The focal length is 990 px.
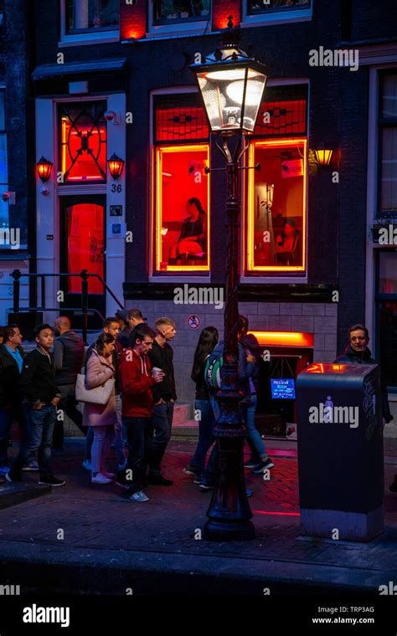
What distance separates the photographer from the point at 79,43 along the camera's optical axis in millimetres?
17578

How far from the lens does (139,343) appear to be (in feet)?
34.9

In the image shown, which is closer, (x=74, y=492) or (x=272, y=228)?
(x=74, y=492)

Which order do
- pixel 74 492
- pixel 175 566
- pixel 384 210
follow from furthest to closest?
pixel 384 210 > pixel 74 492 > pixel 175 566

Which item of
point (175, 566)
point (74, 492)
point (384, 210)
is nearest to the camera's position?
point (175, 566)

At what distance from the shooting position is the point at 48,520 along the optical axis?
392 inches

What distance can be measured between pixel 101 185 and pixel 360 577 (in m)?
11.2

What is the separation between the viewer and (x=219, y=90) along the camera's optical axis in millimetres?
9086

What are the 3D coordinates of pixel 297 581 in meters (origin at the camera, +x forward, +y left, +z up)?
(7.65, -0.76, -2.03)

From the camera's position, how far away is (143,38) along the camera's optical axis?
55.6ft

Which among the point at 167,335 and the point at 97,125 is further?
the point at 97,125

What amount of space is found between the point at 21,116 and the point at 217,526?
1101 centimetres

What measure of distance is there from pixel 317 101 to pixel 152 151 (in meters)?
3.04

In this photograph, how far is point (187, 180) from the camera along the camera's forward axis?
55.6ft

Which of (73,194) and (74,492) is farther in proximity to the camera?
(73,194)

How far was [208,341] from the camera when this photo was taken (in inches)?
450

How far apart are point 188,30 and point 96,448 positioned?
8190 millimetres

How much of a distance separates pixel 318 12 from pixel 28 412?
830 centimetres

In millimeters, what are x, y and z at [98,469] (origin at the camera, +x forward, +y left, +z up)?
(11641, 1173, -1772)

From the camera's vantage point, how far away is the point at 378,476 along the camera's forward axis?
8.95 m

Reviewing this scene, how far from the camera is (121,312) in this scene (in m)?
15.0

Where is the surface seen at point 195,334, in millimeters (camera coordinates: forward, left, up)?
(16344, 48, -269)

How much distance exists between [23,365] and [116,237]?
20.8 feet
